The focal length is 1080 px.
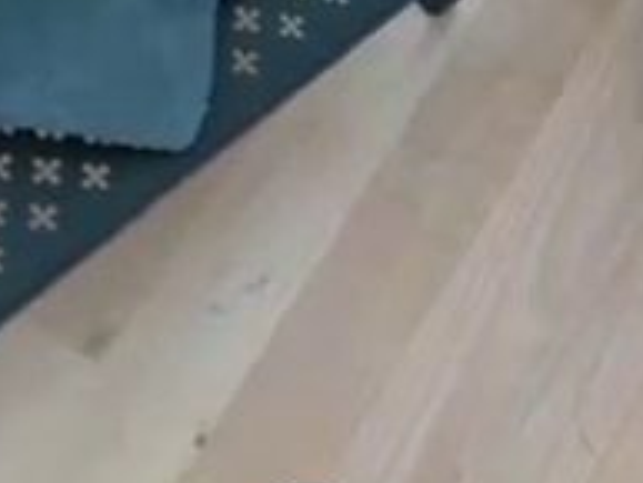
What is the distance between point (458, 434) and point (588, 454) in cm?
5.7

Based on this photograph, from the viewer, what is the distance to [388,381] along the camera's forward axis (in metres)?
0.429

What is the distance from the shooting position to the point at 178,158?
290mm

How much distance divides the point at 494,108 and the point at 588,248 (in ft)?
0.232

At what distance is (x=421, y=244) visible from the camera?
0.440 m

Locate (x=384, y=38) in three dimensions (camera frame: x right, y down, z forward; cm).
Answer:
(2.8, -8.2, 45.0)

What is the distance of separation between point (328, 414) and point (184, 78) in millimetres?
183

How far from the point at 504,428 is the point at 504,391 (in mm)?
15

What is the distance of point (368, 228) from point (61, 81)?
0.627 ft

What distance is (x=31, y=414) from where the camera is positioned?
409mm

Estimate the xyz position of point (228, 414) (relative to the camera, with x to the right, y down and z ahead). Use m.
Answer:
(-0.034, 0.066, 0.419)

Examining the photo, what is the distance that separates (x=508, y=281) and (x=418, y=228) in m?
0.043

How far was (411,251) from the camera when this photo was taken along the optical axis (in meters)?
0.438

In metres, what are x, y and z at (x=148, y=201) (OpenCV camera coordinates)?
(-0.042, -0.009, 0.289)

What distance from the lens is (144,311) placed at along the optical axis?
0.420m

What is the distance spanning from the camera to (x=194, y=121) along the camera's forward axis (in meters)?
0.284

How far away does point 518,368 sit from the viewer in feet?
1.435

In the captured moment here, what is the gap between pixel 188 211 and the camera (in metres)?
0.428
